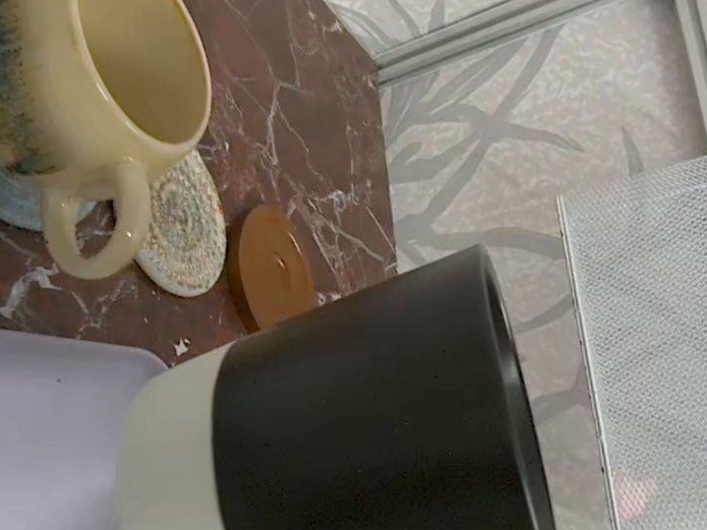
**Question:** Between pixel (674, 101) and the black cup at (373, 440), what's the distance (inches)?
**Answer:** 30 in

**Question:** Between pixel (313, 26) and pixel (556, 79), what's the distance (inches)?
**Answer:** 13 in

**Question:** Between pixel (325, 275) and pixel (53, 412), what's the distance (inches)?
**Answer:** 13 in

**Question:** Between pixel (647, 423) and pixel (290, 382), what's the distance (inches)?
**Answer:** 26 in

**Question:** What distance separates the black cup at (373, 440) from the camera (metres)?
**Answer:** 0.14 m

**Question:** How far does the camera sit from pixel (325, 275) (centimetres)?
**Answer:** 62 cm

